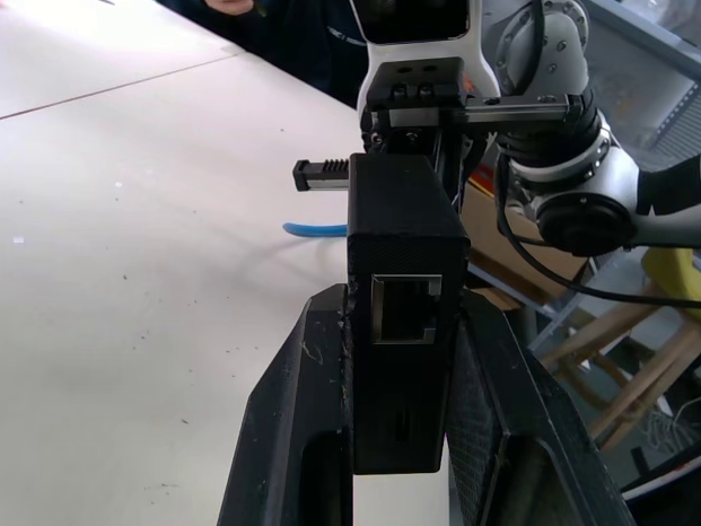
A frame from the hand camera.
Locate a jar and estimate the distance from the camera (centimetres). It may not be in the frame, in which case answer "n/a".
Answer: n/a
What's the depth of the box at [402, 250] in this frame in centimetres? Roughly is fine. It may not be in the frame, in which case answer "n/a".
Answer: ~8 cm
